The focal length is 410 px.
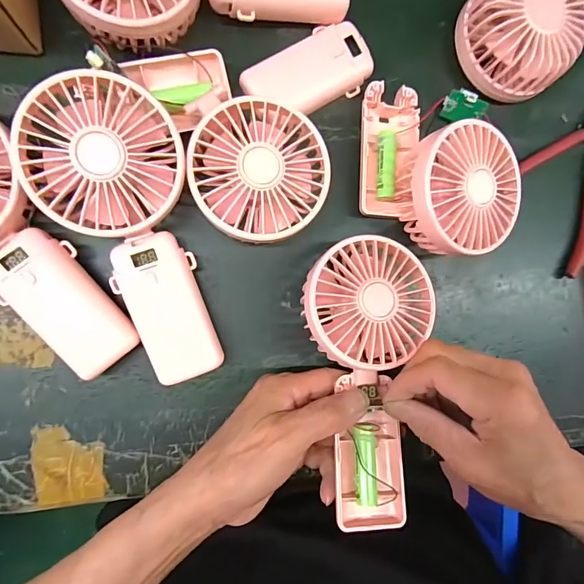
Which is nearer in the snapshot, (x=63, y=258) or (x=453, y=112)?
(x=63, y=258)

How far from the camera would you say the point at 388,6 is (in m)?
0.320

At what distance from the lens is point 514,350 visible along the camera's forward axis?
320 mm

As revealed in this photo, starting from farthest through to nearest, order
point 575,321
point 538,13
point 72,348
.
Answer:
point 575,321 > point 538,13 > point 72,348

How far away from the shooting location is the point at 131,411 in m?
0.284

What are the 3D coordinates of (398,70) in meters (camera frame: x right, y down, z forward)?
(0.081, -0.167, 0.315)

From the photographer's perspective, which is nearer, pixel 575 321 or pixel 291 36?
pixel 291 36

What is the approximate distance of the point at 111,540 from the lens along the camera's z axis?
0.223 meters

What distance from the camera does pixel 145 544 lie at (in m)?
0.219

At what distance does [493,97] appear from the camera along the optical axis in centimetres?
31.6

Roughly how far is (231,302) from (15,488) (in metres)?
0.189

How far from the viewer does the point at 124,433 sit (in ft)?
0.928

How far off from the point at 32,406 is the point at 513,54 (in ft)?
1.354

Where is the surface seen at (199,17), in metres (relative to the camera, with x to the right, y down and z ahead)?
(-0.062, -0.184, 0.286)

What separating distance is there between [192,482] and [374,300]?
152 mm

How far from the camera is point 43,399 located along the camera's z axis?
27.6 centimetres

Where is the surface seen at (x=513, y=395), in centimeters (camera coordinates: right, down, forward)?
(11.6, 5.5, 20.8)

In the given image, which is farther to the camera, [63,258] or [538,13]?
[538,13]

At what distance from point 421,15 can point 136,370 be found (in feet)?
1.129

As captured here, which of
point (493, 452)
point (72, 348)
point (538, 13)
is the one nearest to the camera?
point (493, 452)

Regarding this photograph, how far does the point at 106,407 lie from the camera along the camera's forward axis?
28.2 cm

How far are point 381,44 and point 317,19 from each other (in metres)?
0.054

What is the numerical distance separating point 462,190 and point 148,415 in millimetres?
264
